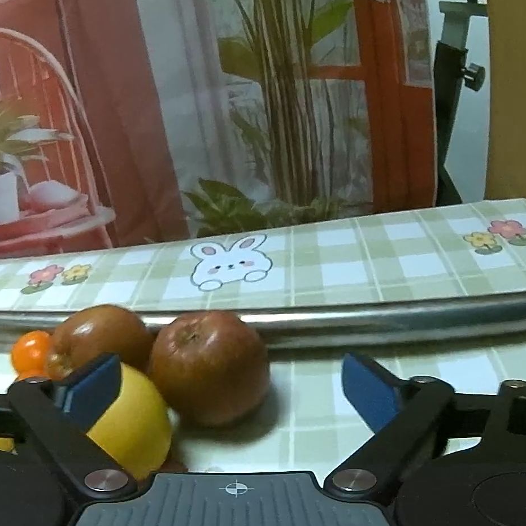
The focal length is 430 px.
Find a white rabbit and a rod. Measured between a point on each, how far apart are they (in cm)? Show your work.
White rabbit: pixel (221, 266), depth ~ 37.9 cm
Rod: pixel (463, 317), depth ~ 23.5 cm
Offset across the image ~ 15.7 cm
Depth offset = 37.9 - 23.5 = 14.4 cm
Straight-line distance = sqrt(offset across the image**2 + depth offset**2) = sqrt(15.7**2 + 14.4**2) = 21.3 cm
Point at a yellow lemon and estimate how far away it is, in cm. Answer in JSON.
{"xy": [133, 432], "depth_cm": 18.3}
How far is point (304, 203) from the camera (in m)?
0.622
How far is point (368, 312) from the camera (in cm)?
25.1
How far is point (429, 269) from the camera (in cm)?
31.8
